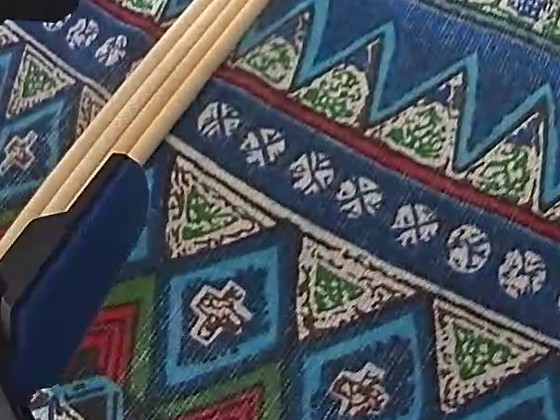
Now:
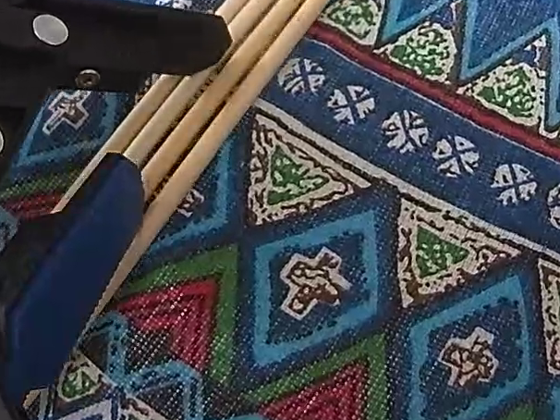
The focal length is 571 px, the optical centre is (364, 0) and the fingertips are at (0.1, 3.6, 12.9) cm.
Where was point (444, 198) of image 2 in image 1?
[344, 237]
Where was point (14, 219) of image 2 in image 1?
out of view
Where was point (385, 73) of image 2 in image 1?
[297, 116]
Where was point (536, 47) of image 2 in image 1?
[451, 86]
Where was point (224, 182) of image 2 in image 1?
[147, 218]
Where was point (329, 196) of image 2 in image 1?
[237, 233]
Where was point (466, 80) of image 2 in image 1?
[375, 121]
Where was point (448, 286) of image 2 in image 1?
[342, 321]
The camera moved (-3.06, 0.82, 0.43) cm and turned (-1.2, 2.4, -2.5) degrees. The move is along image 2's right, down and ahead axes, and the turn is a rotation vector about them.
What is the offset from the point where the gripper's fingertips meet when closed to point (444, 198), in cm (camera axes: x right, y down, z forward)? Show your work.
In image 1: (344, 237)
Lens distortion: noticeable, but triangulation still works here
With the camera's turn undone = (344, 237) rotated by (1.2, -2.4, 2.5) degrees = (310, 222)
Disparity in x = 310 − 444 = -134 px
Pixels from centre = 310 − 364 = -54 px
Depth = (focal length × move right − pixels from centre × move ahead) ÷ disparity = (571 × (-3.06) − (-54) × 0.43) ÷ (-134) = (-1747.26 − (-23.22)) ÷ (-134) = -1724.04 ÷ (-134) = 12.9 cm
Right of the camera ≈ 1.9 cm
Down from the camera ≈ 4.7 cm
From the fingertips = (right, down, depth) − fingertips = (1.9, 4.7, 12.9) − (0.1, 3.6, 12.9) = (1.8, 1.1, 0.0) cm
Would the fingertips close on that exact spot? maybe
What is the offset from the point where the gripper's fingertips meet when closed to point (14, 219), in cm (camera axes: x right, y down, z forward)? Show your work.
In image 1: out of view, so can't triangulate
Depth by eye ≈ 11.1 cm
Right of the camera ≈ -8.4 cm
Down from the camera ≈ 5.3 cm
From the fingertips = (right, down, depth) − fingertips = (-8.4, 5.3, 11.1) − (0.1, 3.6, 12.9) = (-8.5, 1.7, -1.8) cm
Would the fingertips close on that exact spot? no
